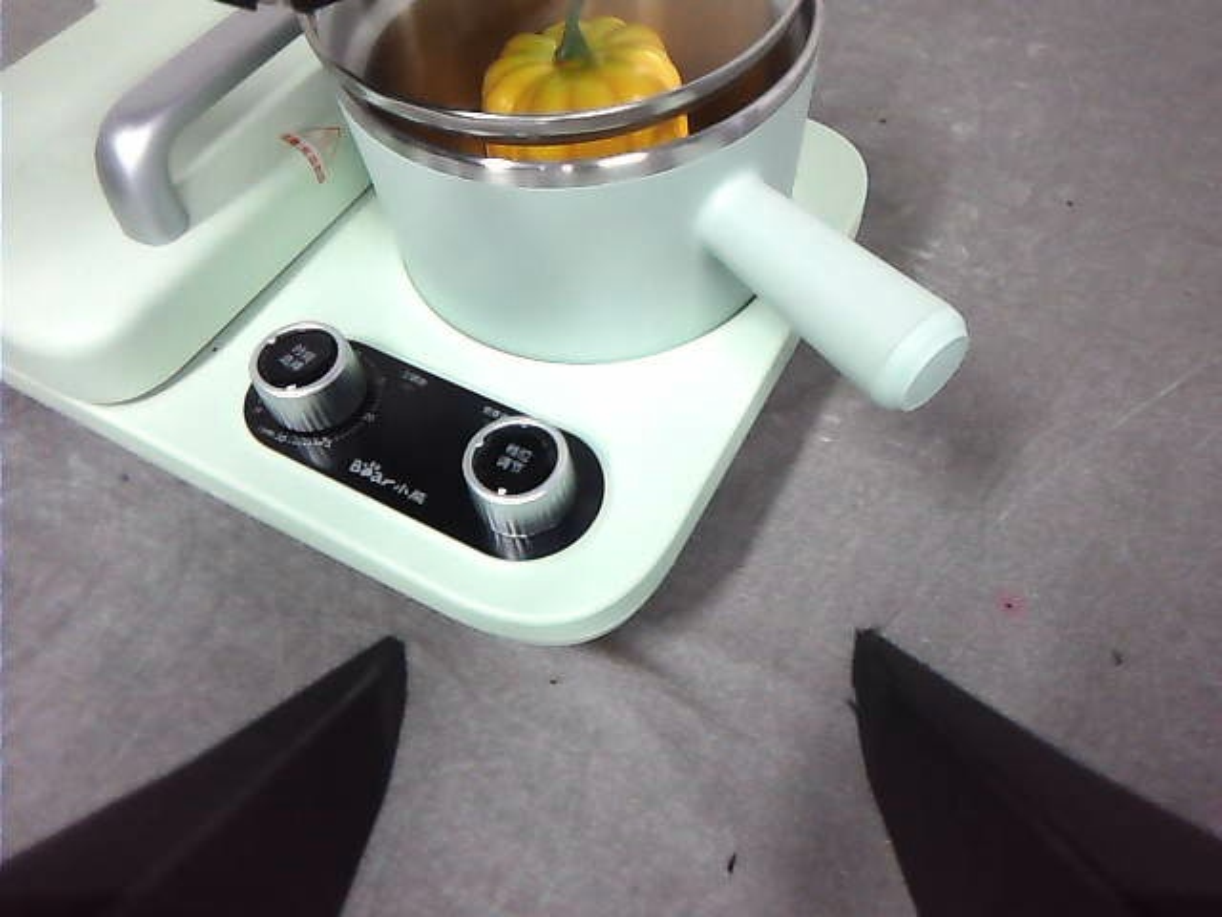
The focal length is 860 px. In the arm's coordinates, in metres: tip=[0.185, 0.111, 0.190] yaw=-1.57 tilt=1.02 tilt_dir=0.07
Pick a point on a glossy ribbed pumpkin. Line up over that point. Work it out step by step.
Glossy ribbed pumpkin: pixel (585, 71)
Where the gripper would land: (686, 898)
Offset right in the image ≈ -0.021 m
Offset up in the image ≈ 0.247 m
Image right, in the arm's axes = (cos(yaw), sin(yaw)) = (cos(-1.57), sin(-1.57)) = (0.001, -1.000)
Image up, in the arm's axes = (-sin(yaw), cos(yaw)) = (1.000, 0.001)
Move = offset right × image right + offset up × image up = -0.021 × (0.001, -1.000) + 0.247 × (1.000, 0.001) = (0.247, 0.021) m
Goal = tip + move = (0.185, 0.111) + (0.247, 0.021) = (0.432, 0.132) m
Distance to move = √(0.247² + 0.021²) = 0.248 m
Lined up to begin with (within 0.02 m)? 0.248 ≥ 0.02, so no
